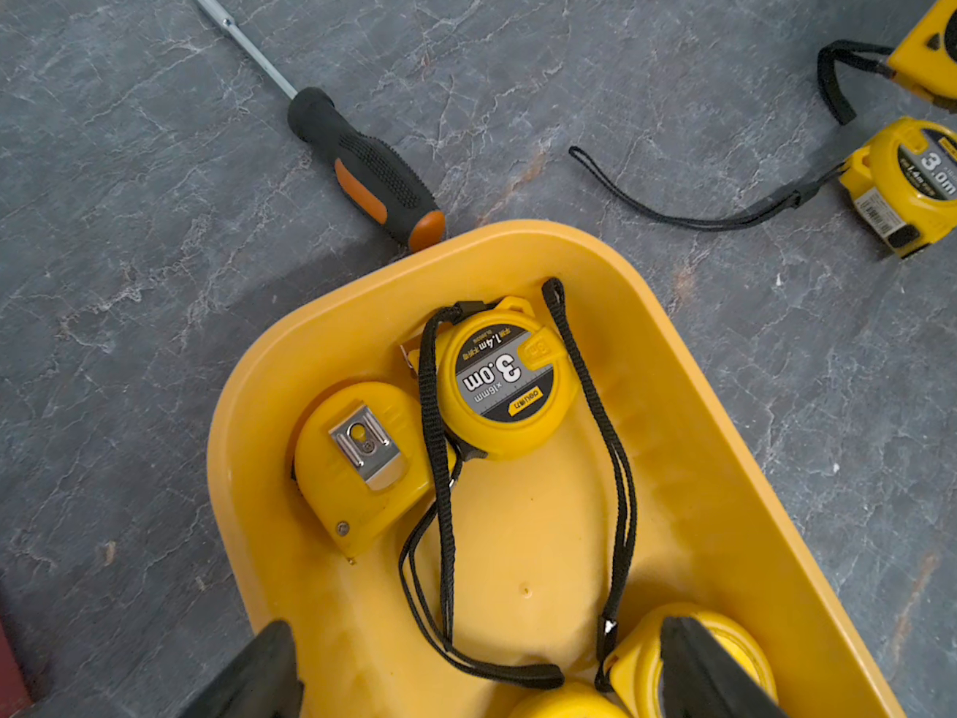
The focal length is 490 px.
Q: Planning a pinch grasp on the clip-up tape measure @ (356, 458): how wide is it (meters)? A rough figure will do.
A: 0.05 m
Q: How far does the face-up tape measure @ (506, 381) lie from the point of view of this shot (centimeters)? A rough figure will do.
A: 20 cm
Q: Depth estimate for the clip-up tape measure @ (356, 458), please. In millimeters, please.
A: 192 mm
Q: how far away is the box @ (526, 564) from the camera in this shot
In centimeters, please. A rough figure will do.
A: 21 cm
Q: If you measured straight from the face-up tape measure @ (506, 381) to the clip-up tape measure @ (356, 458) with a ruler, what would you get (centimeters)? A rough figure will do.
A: 7 cm
